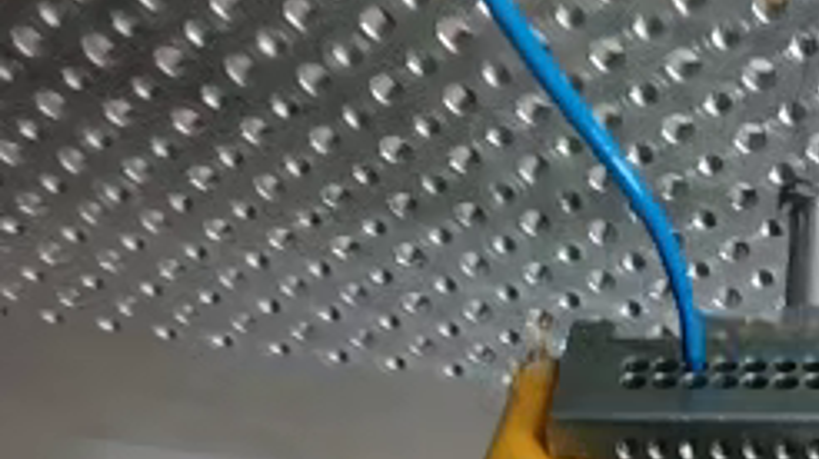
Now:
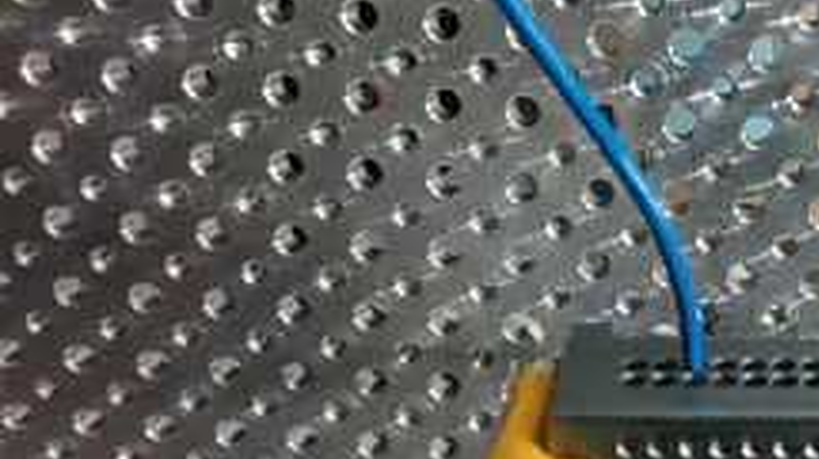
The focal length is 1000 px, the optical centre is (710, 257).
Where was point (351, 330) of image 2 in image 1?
[382, 158]
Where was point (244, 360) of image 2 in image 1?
[283, 178]
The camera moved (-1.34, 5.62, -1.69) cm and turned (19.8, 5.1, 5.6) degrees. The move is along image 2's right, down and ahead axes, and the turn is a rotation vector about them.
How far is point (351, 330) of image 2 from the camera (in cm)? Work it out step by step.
In image 1: (382, 158)
Lens distortion: small
Corrected for the turn = (382, 158) rotated by (-19.8, -5.1, -5.6) degrees = (276, 552)
Parallax in y = 552 - 330 = 222 px
Pixels from centre = 552 - 257 = 295 px
Depth = (focal length * move down - pixels from centre * move ahead) / parallax = (1000 * 5.62 - 295 * (-1.69)) / 222 = (5620 - (-498.55)) / 222 = 6118.55 / 222 = 27.6 cm
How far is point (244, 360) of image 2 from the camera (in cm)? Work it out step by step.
In image 1: (283, 178)
Lens distortion: small
Corrected for the turn = (283, 178) rotated by (-19.8, -5.1, -5.6) degrees = (163, 586)
Parallax in y = 586 - 360 = 226 px
Pixels from centre = 586 - 257 = 329 px
Depth = (focal length * move down - pixels from centre * move ahead) / parallax = (1000 * 5.62 - 329 * (-1.69)) / 226 = (5620 - (-556.01)) / 226 = 6176.01 / 226 = 27.3 cm
